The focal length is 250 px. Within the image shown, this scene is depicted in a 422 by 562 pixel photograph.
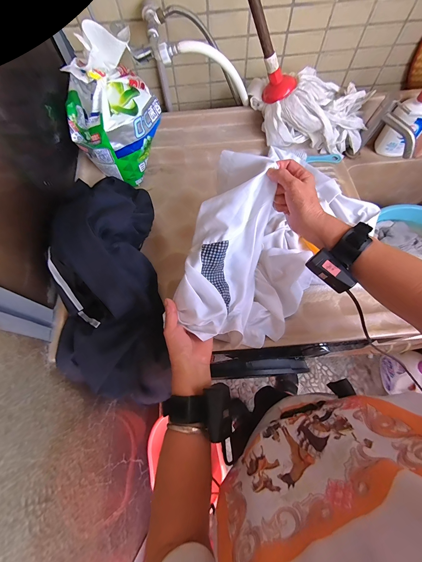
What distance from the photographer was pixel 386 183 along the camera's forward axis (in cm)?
84.0

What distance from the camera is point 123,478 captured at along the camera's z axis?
77.7 centimetres

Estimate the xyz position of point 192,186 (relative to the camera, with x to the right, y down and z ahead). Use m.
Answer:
(-0.049, -0.246, 0.660)

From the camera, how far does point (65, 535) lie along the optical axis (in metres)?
0.479

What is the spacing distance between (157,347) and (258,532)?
297 millimetres

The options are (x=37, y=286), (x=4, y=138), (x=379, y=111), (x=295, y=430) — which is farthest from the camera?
(x=379, y=111)

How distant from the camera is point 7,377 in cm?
36.8

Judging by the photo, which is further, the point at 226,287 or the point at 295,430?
the point at 226,287

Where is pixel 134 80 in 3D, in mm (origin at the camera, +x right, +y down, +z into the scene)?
(-180, -471, 597)

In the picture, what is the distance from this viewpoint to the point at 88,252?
0.394 metres

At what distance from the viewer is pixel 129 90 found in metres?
0.562

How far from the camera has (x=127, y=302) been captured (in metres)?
0.433

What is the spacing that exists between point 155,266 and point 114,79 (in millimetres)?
418

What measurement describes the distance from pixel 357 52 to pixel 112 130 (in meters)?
0.699

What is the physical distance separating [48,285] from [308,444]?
1.616ft

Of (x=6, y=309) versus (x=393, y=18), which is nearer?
(x=6, y=309)

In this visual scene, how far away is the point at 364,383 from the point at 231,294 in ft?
3.929

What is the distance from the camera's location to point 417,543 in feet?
0.514

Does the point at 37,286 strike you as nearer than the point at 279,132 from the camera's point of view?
Yes

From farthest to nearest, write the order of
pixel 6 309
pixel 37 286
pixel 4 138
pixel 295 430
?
pixel 4 138, pixel 37 286, pixel 6 309, pixel 295 430

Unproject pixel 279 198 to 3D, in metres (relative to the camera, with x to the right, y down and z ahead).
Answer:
(0.117, -0.139, 0.430)

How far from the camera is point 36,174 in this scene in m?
0.582

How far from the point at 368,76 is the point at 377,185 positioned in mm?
316
